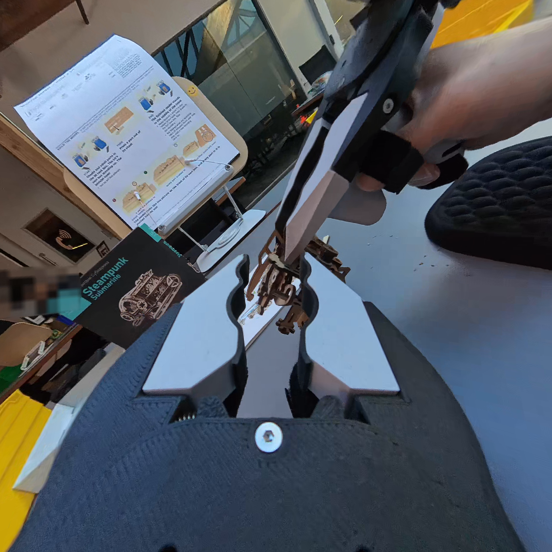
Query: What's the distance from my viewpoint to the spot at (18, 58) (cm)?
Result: About 272 cm from the camera.
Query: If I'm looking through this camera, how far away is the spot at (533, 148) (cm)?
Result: The spot at (533, 148) sits about 19 cm away.
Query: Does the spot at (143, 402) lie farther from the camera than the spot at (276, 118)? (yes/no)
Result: no
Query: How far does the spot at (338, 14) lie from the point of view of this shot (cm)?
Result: It's roughly 418 cm from the lens.
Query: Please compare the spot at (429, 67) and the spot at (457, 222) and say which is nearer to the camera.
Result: The spot at (429, 67) is nearer.
